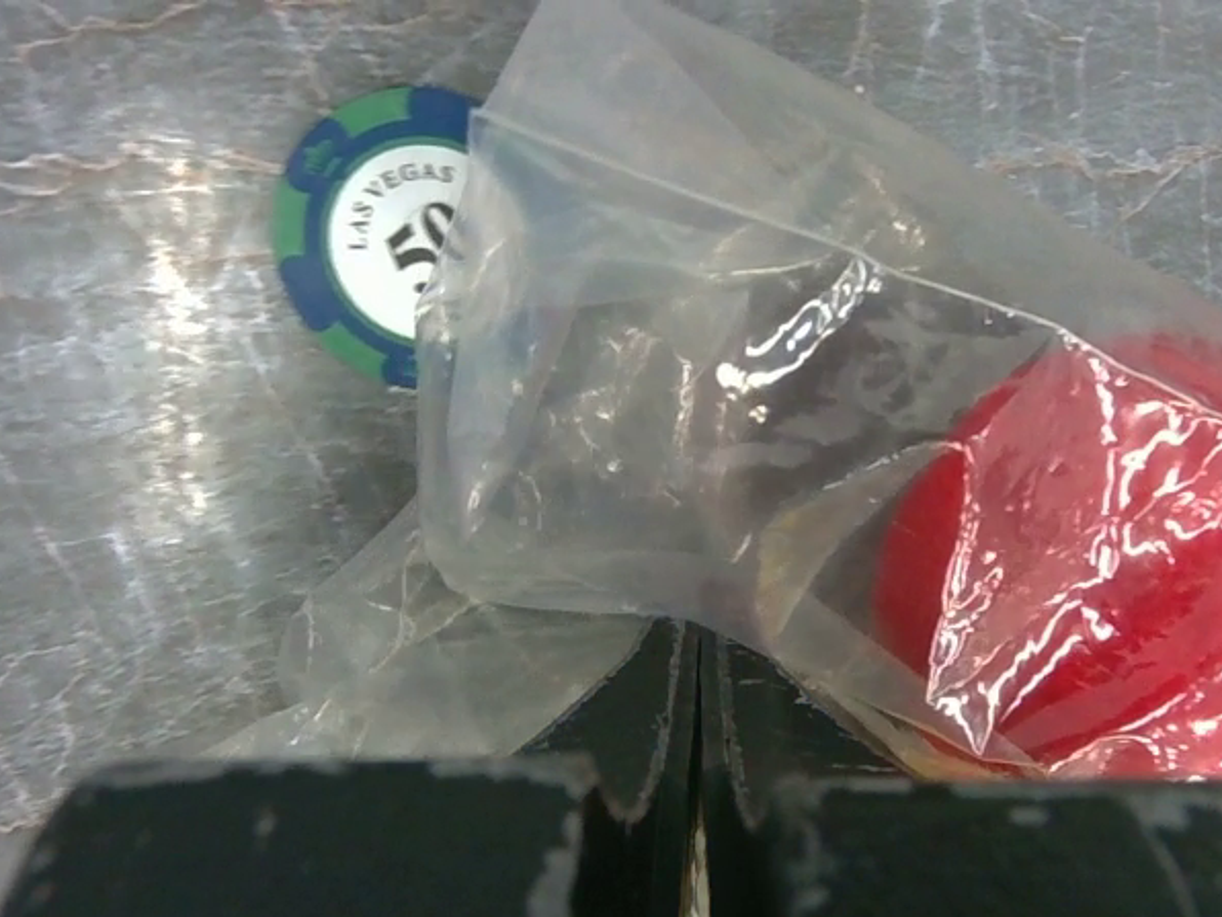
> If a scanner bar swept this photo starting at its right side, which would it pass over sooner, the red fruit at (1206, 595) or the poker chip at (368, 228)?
the red fruit
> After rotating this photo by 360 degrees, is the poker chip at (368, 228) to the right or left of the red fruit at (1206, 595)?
left
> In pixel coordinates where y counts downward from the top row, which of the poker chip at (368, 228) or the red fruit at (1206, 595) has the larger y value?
the red fruit
